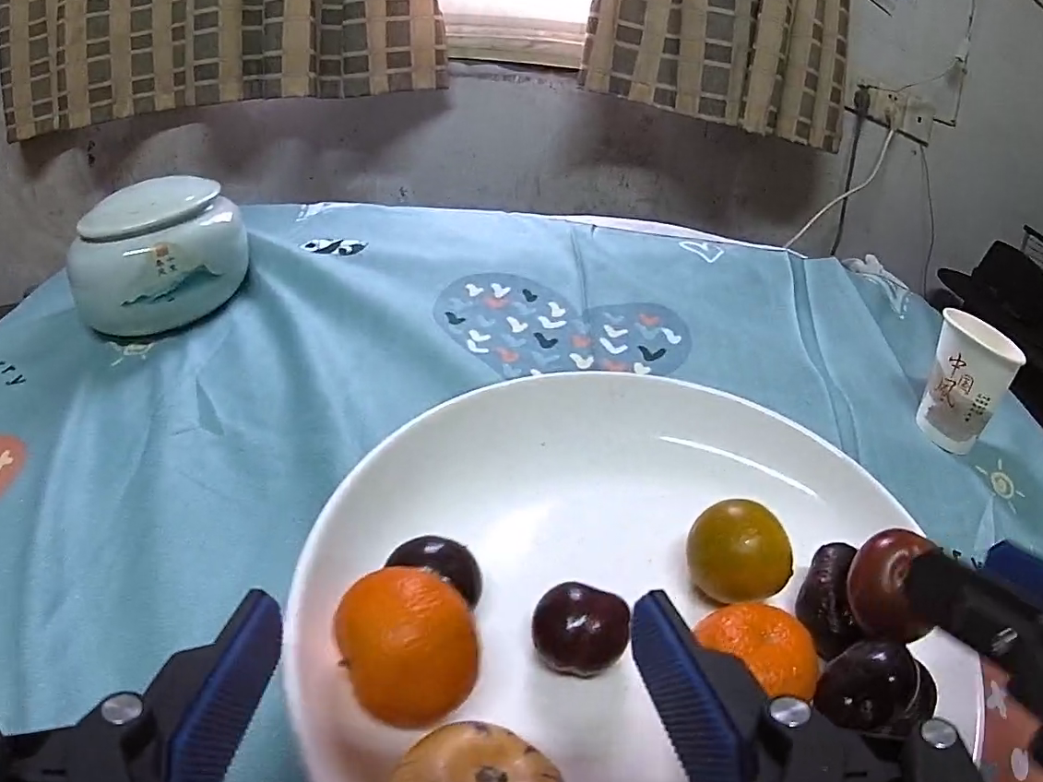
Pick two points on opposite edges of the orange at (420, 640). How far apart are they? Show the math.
True size ≈ 4.0 cm
Edges: (345, 671), (474, 619)
Size in the image = √((474 − 345)² + (671 − 619)²) = 139 px
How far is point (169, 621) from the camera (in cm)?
18.4
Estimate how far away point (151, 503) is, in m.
0.226
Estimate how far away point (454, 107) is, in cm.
83.2
